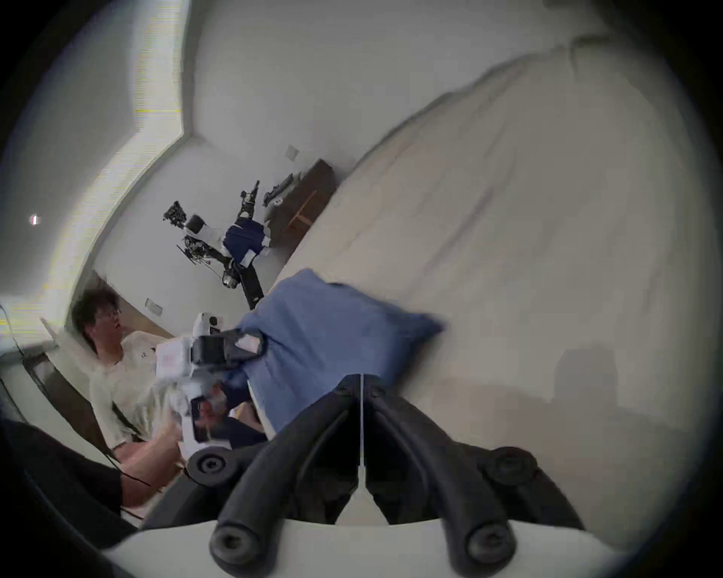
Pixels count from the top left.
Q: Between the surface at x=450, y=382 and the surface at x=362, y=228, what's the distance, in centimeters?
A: 40.3 cm
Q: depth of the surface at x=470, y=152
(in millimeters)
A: 303 mm
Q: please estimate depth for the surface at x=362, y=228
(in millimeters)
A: 485 mm
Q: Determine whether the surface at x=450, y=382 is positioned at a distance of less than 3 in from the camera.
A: no
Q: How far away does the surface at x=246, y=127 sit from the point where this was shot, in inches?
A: 55.0 in
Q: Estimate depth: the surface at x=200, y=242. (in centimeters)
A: 123.8 cm
